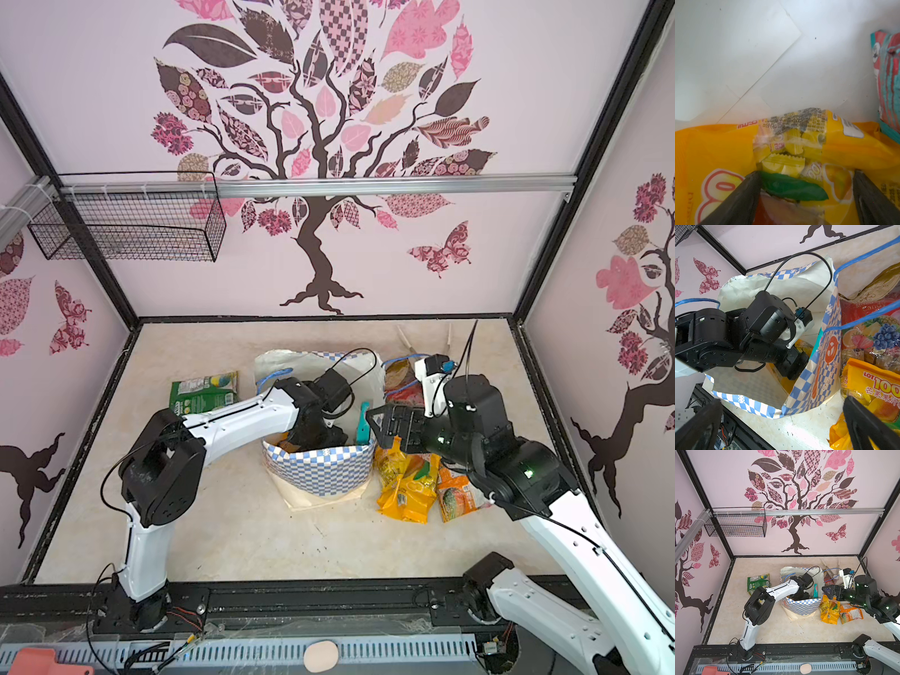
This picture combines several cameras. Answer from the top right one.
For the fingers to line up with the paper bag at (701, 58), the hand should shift 78mm left.
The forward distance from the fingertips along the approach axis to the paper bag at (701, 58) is 41mm.
